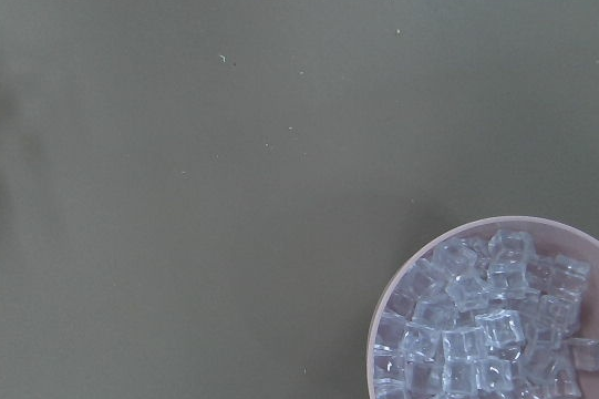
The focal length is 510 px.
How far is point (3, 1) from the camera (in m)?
0.450
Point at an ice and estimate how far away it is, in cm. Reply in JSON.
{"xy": [587, 351], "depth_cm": 37.2}
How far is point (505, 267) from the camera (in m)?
0.367
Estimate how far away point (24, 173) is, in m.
0.437
